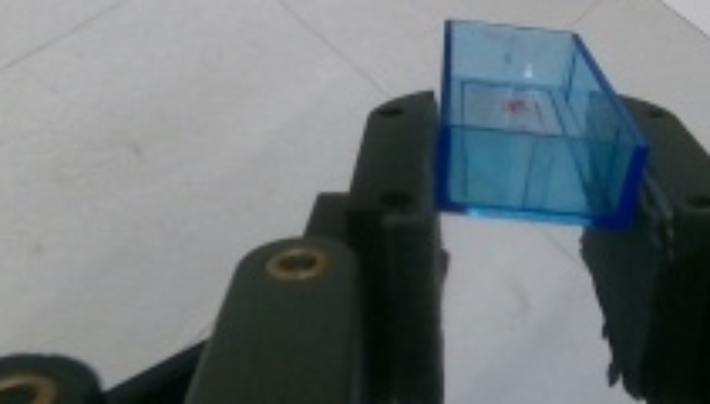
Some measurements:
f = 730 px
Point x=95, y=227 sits 18.8 cm from the camera.
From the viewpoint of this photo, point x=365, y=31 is 22.0 cm away.
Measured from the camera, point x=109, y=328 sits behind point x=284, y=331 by 10.6 cm.
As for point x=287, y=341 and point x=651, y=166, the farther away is point x=651, y=166.
